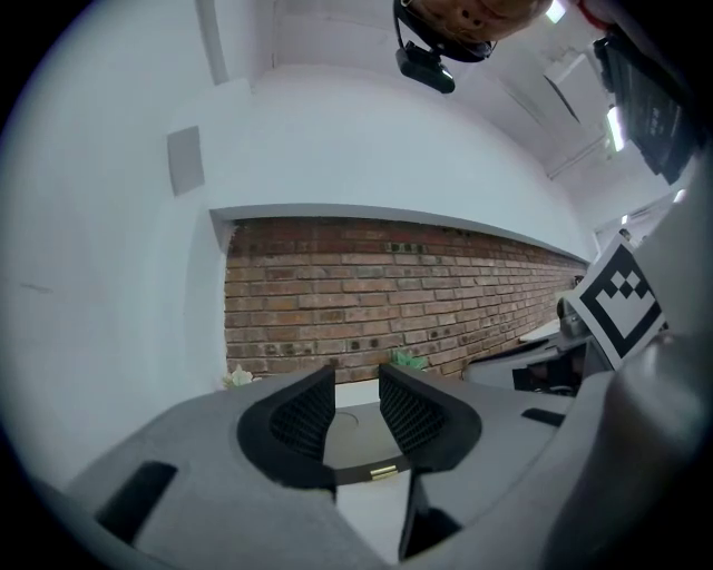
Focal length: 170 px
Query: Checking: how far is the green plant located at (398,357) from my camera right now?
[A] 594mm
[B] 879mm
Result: A
